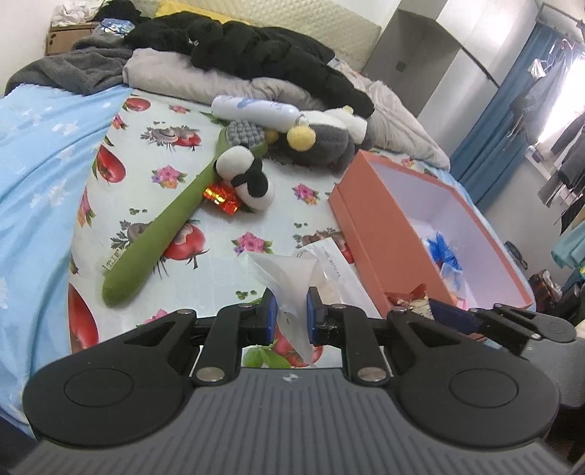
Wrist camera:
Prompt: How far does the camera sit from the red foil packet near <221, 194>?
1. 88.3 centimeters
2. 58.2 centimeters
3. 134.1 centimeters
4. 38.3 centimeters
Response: 4

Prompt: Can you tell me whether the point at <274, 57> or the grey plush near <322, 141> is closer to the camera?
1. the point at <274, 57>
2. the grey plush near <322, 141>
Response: 2

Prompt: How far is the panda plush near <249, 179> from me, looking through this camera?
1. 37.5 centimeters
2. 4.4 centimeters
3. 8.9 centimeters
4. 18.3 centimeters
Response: 1

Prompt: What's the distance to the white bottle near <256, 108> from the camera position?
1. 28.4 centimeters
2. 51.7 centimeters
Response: 2

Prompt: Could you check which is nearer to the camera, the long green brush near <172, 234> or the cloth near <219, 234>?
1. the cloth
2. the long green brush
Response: 2

